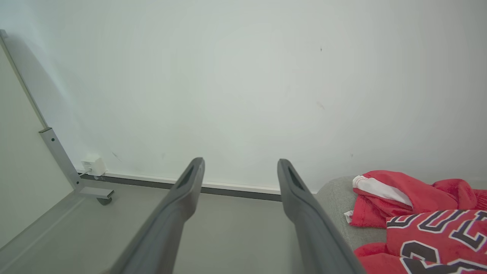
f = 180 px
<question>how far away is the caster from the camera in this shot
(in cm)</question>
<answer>84.9 centimeters.</answer>
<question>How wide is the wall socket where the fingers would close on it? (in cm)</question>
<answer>10.2 centimeters.</answer>
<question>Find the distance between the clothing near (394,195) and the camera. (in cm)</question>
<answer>30.2 centimeters.</answer>
